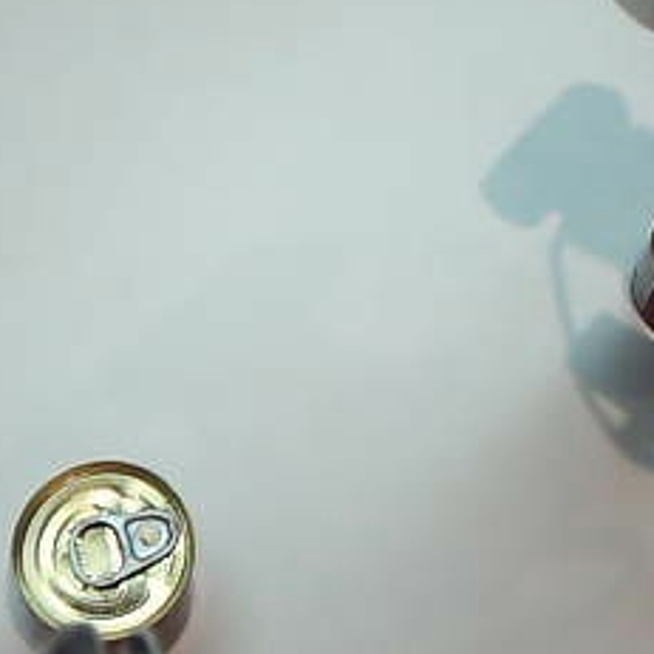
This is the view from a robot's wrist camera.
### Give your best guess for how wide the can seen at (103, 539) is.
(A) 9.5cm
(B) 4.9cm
(B) 4.9cm

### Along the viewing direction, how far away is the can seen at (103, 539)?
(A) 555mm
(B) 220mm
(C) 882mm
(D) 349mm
(D) 349mm

